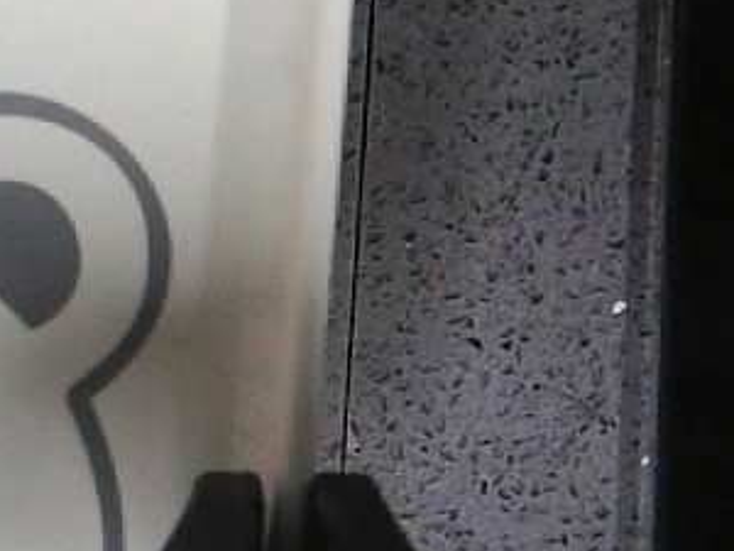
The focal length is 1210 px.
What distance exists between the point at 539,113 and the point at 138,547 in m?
0.14

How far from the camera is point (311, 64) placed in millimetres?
139

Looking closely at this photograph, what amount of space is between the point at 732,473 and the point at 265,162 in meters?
0.14

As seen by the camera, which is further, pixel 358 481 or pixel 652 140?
pixel 652 140

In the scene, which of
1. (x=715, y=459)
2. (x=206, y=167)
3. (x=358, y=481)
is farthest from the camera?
(x=715, y=459)

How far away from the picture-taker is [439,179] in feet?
0.80

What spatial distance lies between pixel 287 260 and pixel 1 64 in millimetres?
39

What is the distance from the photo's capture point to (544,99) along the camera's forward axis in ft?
0.81

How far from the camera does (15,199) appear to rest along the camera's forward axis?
135 millimetres

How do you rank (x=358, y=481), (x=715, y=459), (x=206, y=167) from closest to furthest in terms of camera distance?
(x=358, y=481) < (x=206, y=167) < (x=715, y=459)

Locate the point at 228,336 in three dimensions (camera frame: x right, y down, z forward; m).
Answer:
(-0.016, 0.007, 0.136)

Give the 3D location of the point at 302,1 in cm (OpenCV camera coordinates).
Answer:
(-0.7, -3.2, 13.9)

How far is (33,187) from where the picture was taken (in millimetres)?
135

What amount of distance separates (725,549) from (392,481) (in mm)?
63

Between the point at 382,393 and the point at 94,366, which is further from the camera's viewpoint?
the point at 382,393

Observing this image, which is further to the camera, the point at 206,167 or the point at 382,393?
the point at 382,393

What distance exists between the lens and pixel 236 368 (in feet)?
0.45

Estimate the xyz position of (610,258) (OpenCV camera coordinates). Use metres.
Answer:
(0.048, -0.003, 0.243)

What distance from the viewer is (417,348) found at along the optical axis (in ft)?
0.78

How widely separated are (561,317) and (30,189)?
0.433 ft

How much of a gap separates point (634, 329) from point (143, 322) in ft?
0.43

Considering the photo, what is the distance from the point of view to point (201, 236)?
13.7 centimetres

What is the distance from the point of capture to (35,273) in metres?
0.14
